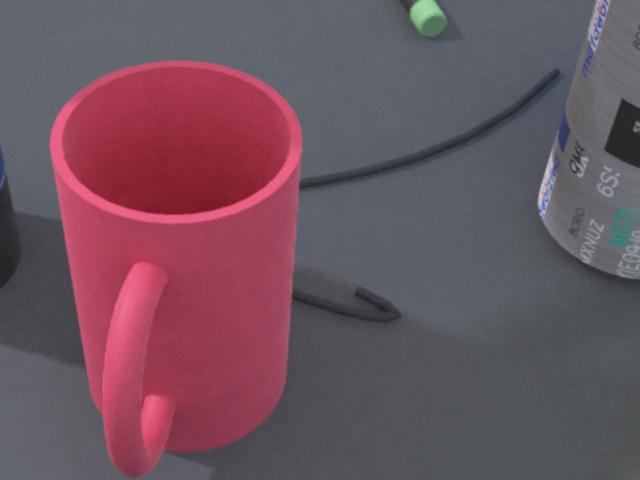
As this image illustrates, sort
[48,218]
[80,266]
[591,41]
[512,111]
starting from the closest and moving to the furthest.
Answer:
[80,266] < [591,41] < [48,218] < [512,111]

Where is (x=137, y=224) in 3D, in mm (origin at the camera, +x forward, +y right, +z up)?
(261, -46, 4)

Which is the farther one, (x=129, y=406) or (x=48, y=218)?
(x=48, y=218)

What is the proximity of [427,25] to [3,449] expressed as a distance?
11.32 inches

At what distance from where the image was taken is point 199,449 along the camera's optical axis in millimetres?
336

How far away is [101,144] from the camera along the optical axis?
0.310 meters

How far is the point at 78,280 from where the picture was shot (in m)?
0.298

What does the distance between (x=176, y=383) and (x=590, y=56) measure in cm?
18.2

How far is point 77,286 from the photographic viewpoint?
0.301 m

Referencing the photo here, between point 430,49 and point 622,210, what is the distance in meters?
0.162

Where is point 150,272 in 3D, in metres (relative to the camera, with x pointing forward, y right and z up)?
(0.267, -0.044, -0.008)

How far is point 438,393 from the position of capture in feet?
1.178

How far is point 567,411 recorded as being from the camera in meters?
0.357

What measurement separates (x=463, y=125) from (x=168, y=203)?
0.170m

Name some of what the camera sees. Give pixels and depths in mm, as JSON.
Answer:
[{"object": "mug", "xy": [189, 261], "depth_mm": 271}]

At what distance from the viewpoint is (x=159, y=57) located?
0.484 meters

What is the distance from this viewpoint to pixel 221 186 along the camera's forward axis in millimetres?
338
